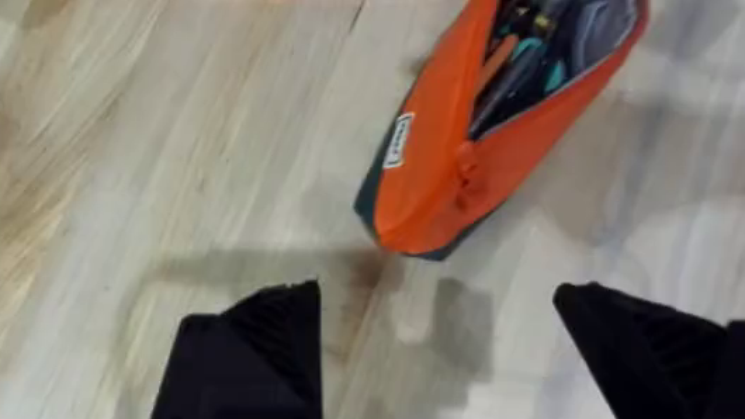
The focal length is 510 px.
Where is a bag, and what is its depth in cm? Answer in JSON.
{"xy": [442, 153], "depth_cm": 28.9}
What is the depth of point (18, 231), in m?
0.37
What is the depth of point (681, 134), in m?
0.39
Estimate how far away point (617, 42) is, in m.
0.30
